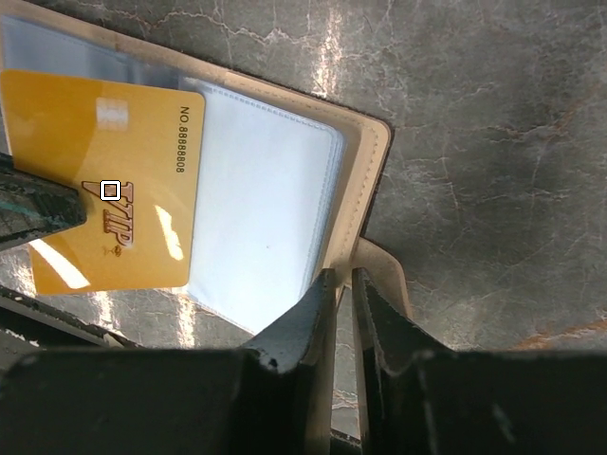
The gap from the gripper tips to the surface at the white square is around 8.8 centimetres.
